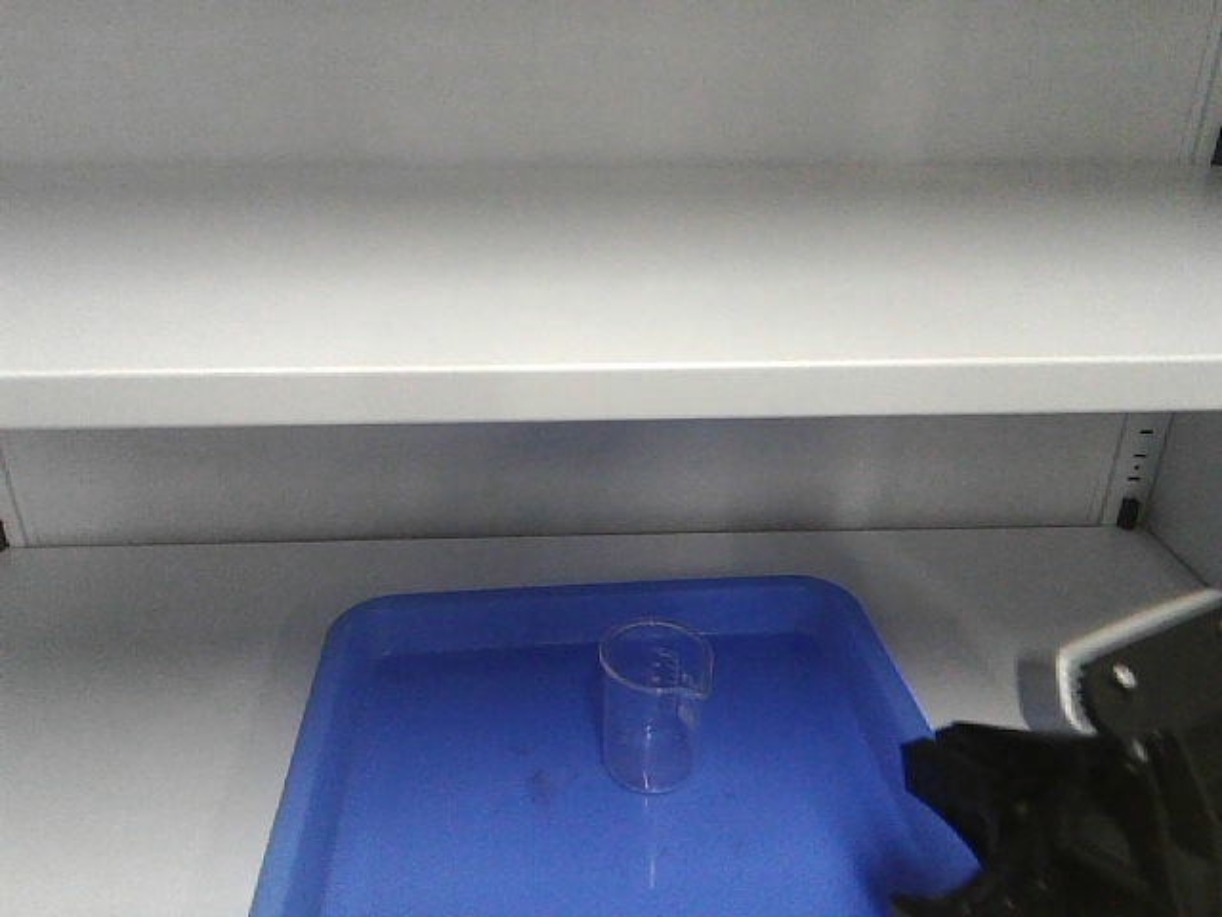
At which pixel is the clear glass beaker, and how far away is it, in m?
(650, 728), 0.526 m
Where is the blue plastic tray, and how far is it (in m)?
(447, 751), 0.522 m
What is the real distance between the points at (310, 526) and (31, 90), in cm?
34.0
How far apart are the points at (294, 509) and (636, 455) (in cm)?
26.6
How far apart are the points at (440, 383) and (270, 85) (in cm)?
40.3
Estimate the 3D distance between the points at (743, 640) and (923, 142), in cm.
35.3
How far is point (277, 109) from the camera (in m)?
0.60
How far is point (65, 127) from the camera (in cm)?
59.3
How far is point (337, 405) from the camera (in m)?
0.29
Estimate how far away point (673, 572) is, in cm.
68.7
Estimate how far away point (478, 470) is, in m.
0.72
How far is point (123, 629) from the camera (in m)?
0.62
